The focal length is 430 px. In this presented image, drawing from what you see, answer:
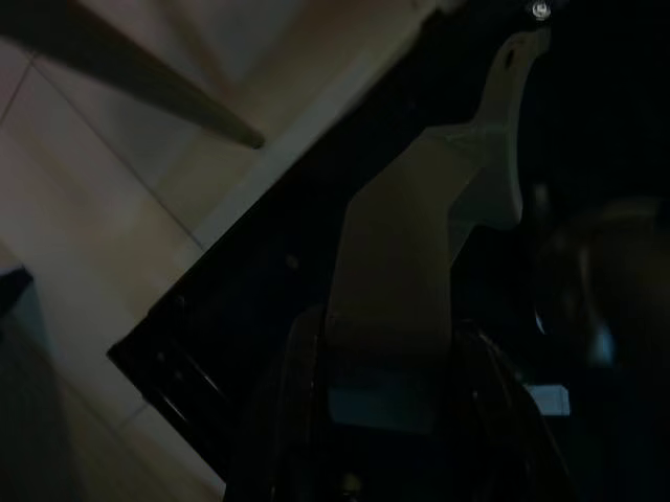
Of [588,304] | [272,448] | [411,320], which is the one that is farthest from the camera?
[588,304]

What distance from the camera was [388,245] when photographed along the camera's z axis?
103 millimetres

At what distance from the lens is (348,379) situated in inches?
3.47

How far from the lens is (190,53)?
2.161 feet

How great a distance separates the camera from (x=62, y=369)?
0.84 metres

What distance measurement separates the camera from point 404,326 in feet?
0.28

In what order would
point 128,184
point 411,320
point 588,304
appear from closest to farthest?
point 411,320, point 588,304, point 128,184

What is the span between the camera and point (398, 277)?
0.10 meters

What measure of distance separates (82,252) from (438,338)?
0.87m

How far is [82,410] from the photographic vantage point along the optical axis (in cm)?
84.9

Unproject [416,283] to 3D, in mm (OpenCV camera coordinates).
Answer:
(17, 7, 93)

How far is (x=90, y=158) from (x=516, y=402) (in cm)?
85.6

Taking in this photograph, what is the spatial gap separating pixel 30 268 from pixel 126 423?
0.36 m

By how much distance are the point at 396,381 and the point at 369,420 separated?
17 mm

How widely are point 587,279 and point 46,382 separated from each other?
3.247 ft

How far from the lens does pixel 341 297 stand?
3.69 inches

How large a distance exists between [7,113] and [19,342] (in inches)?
17.74

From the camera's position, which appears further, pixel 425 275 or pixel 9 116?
pixel 9 116

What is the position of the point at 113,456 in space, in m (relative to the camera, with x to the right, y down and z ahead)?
(-0.460, 0.419, 0.857)

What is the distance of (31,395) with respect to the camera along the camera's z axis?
863 millimetres

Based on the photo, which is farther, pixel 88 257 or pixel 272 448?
pixel 88 257

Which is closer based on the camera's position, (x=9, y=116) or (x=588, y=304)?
(x=588, y=304)

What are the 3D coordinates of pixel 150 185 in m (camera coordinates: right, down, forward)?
(-0.326, -0.114, 0.728)
